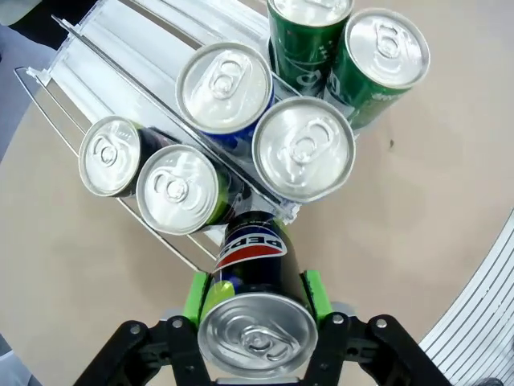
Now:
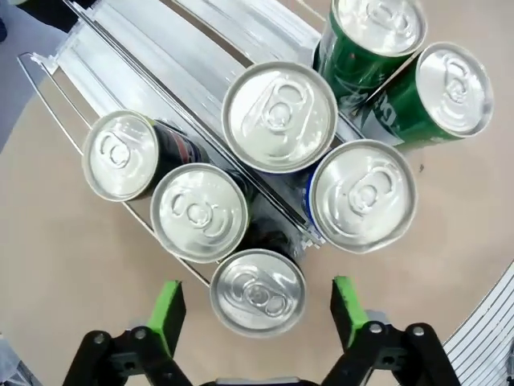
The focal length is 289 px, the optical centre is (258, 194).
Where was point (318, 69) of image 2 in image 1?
[273, 55]
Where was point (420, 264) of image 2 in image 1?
[402, 239]
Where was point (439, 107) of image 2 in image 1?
[374, 65]
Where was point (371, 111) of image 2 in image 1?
[327, 87]
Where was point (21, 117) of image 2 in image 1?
[19, 128]
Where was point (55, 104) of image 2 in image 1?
[50, 113]
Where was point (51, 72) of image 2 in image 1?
[45, 84]
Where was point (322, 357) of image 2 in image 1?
hidden
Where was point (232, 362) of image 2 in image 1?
hidden
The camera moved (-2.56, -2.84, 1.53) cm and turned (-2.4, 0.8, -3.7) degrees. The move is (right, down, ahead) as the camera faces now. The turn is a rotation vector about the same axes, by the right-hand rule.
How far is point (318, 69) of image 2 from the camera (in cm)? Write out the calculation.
Same point in image 1: (273, 55)
Lens distortion: too large to triangulate
Depth by eye ~ 19.3 cm
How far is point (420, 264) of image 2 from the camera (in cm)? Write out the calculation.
Same point in image 1: (402, 239)
Lens distortion: too large to triangulate
Depth by eye ~ 26.3 cm
